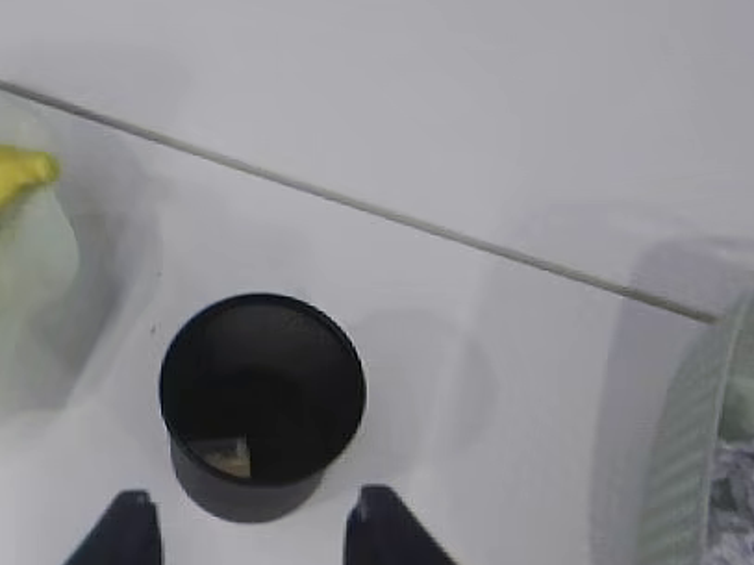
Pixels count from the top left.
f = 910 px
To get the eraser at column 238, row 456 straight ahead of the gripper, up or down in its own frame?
You'd move down.
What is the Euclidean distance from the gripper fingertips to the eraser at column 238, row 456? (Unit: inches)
Something like 12.5 in.
